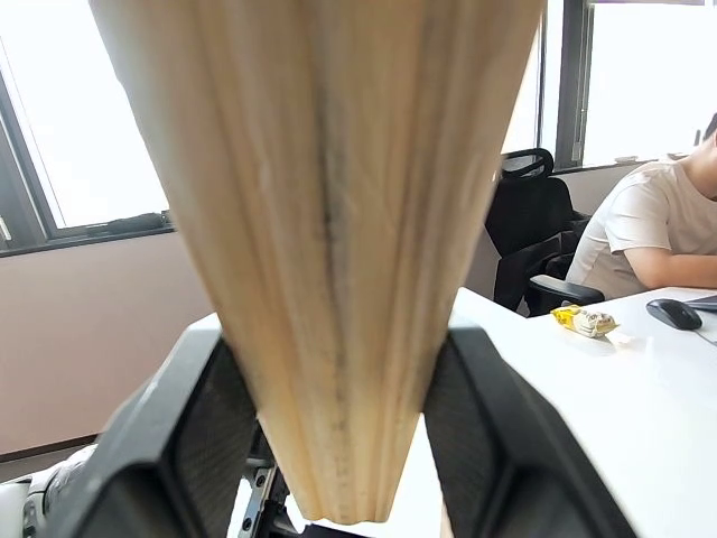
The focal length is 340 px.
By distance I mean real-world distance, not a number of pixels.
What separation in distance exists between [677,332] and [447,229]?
84.1 cm

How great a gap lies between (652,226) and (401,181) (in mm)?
1148

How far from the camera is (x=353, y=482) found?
0.106m

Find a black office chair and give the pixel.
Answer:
(528,186)

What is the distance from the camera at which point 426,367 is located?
7.6 cm

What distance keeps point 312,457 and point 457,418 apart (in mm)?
49

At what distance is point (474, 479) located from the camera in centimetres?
6.1

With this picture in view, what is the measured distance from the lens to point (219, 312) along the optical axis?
67mm

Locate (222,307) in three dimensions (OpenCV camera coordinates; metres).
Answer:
(-0.025, 0.004, 0.065)

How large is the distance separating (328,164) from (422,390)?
0.191 ft

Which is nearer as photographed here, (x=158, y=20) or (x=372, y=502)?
(x=158, y=20)

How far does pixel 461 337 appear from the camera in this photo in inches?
2.90

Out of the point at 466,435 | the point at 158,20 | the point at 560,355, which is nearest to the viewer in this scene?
the point at 158,20

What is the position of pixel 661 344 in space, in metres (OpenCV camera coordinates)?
(0.559, 0.100, 0.610)

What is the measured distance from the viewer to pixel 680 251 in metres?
0.930

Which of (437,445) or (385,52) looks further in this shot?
(437,445)

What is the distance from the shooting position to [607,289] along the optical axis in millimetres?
1052

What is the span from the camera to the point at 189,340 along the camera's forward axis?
7.4 cm
